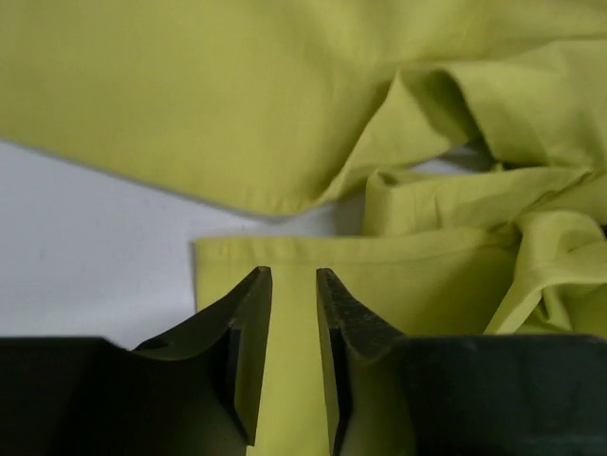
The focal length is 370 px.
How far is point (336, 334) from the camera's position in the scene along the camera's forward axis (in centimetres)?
8.1

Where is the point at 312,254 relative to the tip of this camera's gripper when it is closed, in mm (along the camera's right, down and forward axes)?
(10, -4, 75)

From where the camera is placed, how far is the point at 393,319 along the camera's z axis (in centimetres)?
24.3

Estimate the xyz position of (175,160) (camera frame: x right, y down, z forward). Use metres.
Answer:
(-0.071, -0.040, 0.202)

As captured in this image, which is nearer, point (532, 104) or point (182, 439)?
point (182, 439)

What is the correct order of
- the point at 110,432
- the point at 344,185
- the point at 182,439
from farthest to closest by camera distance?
1. the point at 344,185
2. the point at 182,439
3. the point at 110,432

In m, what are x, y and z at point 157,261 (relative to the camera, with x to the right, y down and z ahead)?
(-0.081, 0.015, 0.203)

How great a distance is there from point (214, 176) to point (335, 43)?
0.111m

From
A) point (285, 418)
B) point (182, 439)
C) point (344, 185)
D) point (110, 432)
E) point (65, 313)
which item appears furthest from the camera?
point (344, 185)

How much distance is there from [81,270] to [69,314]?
23mm

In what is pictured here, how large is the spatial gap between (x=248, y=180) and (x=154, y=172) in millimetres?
52

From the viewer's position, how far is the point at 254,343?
11.2 centimetres

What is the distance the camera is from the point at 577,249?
0.820 ft

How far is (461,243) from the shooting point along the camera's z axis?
247mm

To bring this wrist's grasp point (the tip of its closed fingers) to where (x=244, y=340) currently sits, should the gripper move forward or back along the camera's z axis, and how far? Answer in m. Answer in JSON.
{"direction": "back", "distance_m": 0.056}

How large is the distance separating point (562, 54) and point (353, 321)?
28.3 cm

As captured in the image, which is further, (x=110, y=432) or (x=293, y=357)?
(x=293, y=357)

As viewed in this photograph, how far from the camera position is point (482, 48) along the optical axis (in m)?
0.276

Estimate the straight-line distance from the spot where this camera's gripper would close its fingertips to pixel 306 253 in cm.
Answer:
7.5

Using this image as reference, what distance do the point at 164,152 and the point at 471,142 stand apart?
0.699ft

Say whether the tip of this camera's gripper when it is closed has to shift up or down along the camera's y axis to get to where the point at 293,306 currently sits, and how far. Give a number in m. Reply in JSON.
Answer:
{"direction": "down", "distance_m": 0.027}

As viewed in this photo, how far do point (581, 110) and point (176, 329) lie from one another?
30.4cm

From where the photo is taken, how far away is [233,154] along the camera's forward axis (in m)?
0.214

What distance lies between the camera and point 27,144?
18.0 cm

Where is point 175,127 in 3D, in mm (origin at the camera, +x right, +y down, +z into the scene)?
(-71, -58, 202)

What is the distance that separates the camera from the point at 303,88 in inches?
8.90

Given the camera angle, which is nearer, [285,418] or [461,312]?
[285,418]
